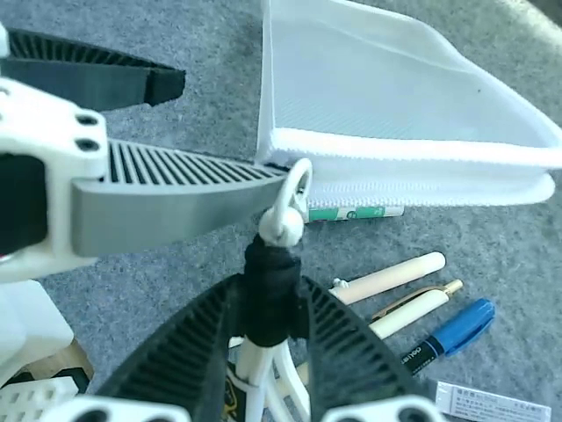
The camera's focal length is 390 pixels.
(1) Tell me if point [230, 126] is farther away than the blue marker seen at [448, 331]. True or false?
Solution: true
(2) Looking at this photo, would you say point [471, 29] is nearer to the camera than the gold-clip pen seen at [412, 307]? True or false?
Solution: false
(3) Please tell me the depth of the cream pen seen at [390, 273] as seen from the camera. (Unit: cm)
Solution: 23 centimeters
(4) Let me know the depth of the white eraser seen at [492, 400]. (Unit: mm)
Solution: 205 millimeters
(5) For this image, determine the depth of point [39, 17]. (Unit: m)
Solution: 0.31 meters
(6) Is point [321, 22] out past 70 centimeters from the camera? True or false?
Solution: false
